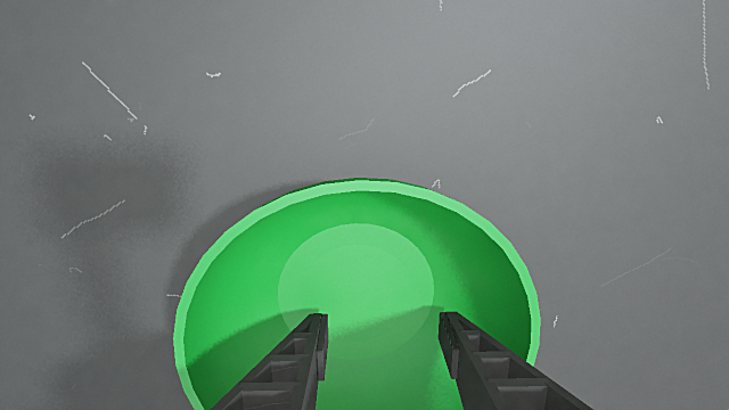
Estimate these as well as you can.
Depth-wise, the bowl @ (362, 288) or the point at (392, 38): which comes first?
the point at (392, 38)
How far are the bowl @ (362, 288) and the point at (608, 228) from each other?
105 mm
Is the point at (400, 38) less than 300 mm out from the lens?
yes
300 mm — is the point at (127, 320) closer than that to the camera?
yes
